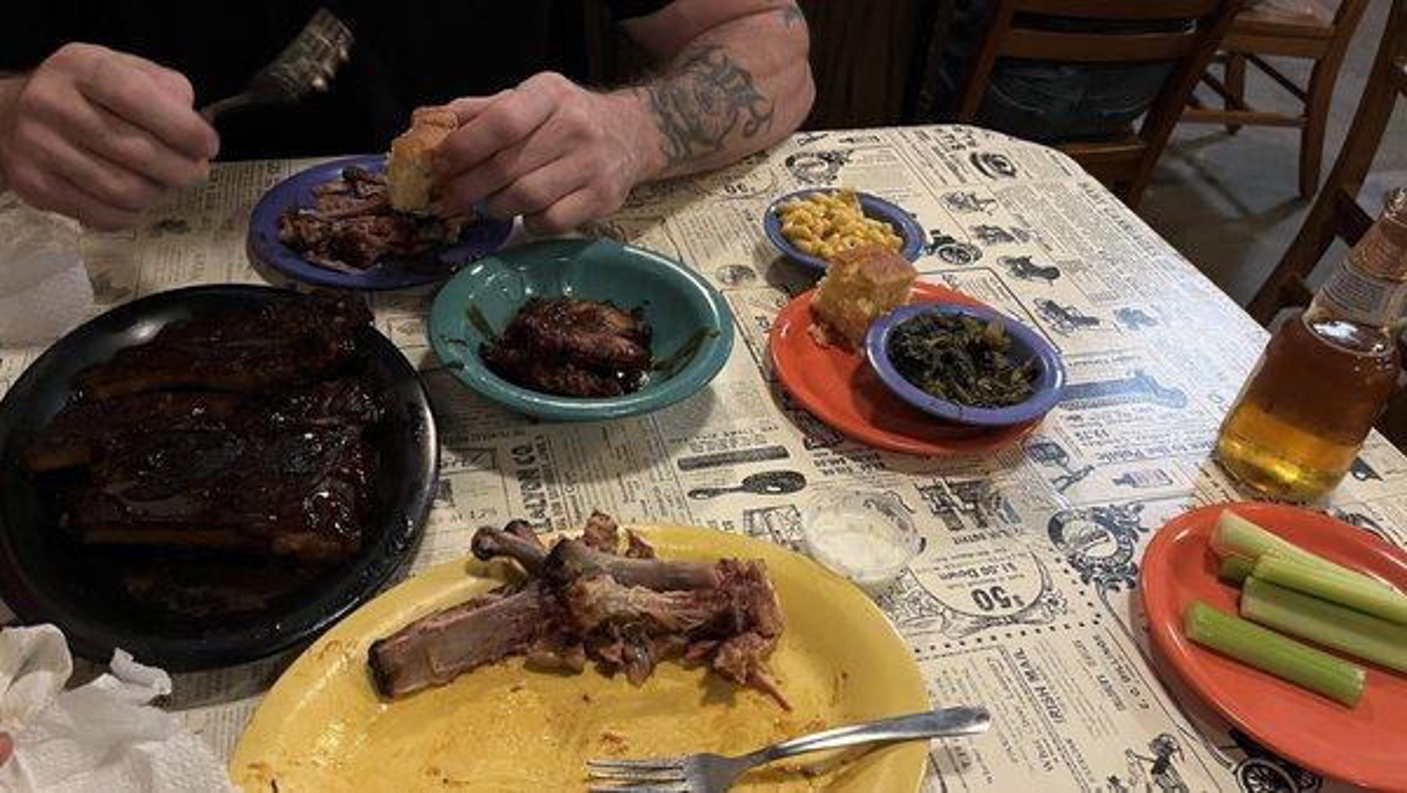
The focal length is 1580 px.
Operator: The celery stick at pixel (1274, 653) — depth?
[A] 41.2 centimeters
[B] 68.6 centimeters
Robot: [B] 68.6 centimeters
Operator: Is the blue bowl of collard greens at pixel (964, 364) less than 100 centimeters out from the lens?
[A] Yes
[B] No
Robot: [A] Yes
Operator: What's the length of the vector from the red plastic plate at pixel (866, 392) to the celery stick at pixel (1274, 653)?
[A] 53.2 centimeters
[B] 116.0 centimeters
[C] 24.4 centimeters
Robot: [C] 24.4 centimeters
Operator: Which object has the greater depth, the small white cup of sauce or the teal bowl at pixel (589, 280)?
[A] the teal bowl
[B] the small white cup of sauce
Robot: [A] the teal bowl
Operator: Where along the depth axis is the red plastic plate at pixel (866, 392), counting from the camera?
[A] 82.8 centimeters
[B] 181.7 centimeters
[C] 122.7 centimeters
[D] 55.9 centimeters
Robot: [A] 82.8 centimeters
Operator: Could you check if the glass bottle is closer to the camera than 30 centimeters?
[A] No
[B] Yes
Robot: [A] No
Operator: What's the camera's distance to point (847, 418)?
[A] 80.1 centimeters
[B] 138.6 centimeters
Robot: [A] 80.1 centimeters
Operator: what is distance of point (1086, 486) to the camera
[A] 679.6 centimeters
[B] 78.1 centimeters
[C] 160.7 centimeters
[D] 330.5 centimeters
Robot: [B] 78.1 centimeters
